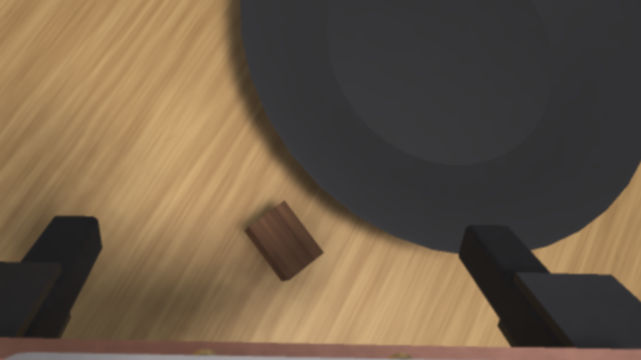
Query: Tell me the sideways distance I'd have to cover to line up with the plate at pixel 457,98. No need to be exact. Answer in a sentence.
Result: The side-to-side move that centers the gripper on the plate at pixel 457,98 is 0.11 m to the right.
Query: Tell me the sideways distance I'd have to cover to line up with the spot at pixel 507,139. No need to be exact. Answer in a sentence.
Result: The side-to-side move that centers the gripper on the spot at pixel 507,139 is 0.15 m to the right.
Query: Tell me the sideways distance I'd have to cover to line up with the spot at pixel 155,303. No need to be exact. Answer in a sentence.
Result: The side-to-side move that centers the gripper on the spot at pixel 155,303 is 0.06 m to the left.
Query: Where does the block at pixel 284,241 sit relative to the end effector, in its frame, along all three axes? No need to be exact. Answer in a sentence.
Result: To touch the block at pixel 284,241, the robot must shift its gripper 0.01 m to the right, 0.05 m down and 0.08 m forward.
